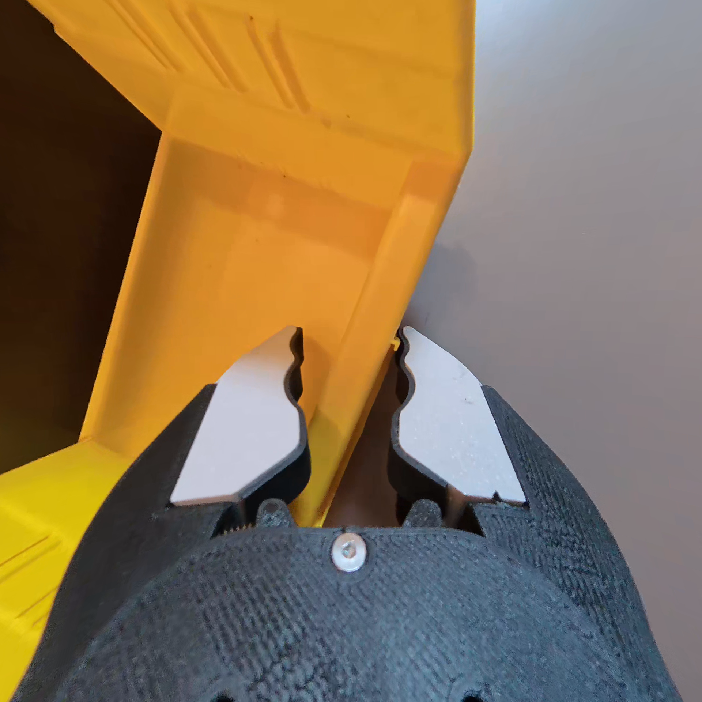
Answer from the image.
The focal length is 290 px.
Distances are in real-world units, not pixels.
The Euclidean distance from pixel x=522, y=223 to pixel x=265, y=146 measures 12 centimeters.
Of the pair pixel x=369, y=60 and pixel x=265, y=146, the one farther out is pixel x=265, y=146.
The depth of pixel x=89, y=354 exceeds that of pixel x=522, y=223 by 3 centimeters.
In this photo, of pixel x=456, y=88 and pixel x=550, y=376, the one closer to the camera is pixel x=456, y=88.
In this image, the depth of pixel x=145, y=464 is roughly 7 centimeters.
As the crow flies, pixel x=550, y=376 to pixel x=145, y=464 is 16 centimeters.
